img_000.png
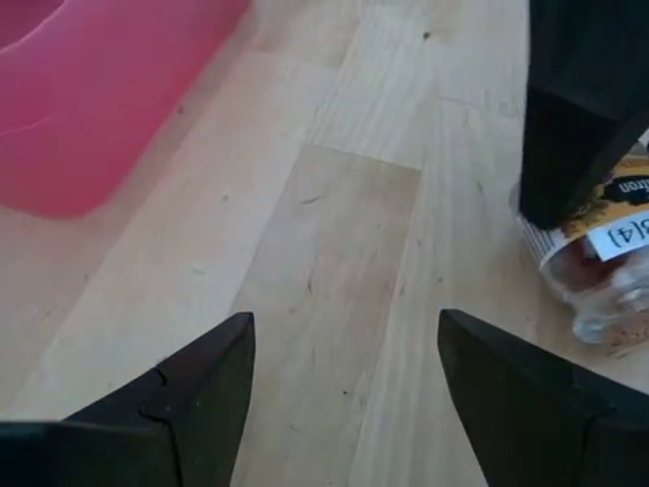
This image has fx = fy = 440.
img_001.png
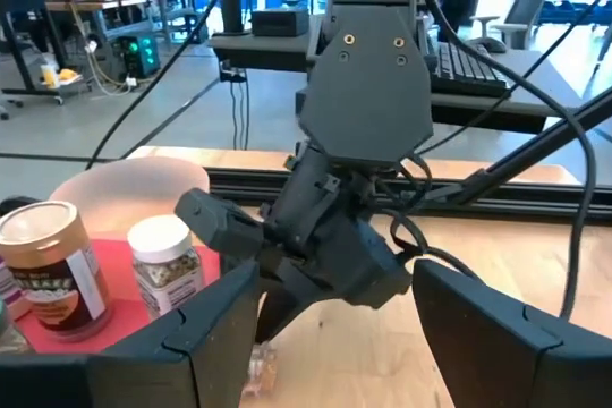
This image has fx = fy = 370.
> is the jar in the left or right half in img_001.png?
left
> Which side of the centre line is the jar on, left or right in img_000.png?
right
